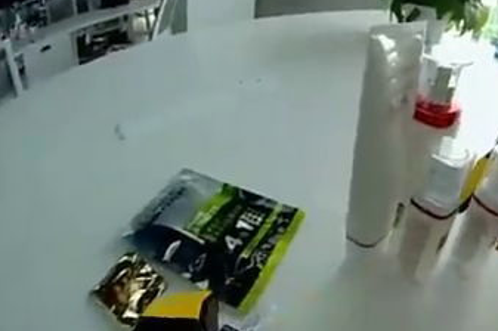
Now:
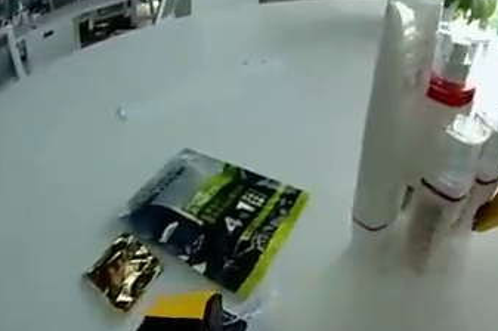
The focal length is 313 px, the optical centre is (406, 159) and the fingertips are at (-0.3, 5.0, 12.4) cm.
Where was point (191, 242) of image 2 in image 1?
[194, 261]
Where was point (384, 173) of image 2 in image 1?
[374, 193]
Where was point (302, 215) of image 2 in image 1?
[298, 232]
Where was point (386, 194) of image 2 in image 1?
[377, 212]
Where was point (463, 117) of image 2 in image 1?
[448, 139]
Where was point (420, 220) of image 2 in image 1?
[411, 237]
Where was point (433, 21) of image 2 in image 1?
[416, 47]
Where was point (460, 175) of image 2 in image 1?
[445, 194]
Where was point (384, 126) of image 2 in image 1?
[373, 148]
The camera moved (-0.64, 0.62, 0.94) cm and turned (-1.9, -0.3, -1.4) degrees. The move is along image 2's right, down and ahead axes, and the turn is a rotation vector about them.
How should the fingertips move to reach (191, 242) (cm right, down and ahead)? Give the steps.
Match in image 1: (194, 261)
Lens distortion: too large to triangulate
Estimated depth ≈ 19.8 cm
Right of the camera ≈ -17.0 cm
Down from the camera ≈ 6.6 cm
From the fingertips = (right, down, depth) - fingertips = (-17.0, 6.6, 19.8) - (-0.3, 5.0, 12.4) = (-16.7, 1.6, 7.4) cm
Between the fingers? no
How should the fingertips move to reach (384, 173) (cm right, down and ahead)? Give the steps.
Match in image 1: (374, 193)
Lens distortion: small
Corrected for the turn = (374, 193) rotated by (1.9, 0.3, 1.4) degrees = (375, 182)
Disparity in x = 375 - 384 = -9 px, too small to triangulate
Estimated depth ≈ 19.1 cm
Right of the camera = (x - centre x) * depth / focal length = (384 - 406) * 19.1 / 313 = -1.3 cm
Down from the camera = (y - centre y) * depth / focal length = (173 - 159) * 19.1 / 313 = 0.9 cm
From the fingertips = (right, down, depth) - fingertips = (-1.3, 0.9, 19.1) - (-0.3, 5.0, 12.4) = (-1.0, -4.1, 6.7) cm
Between the fingers? no
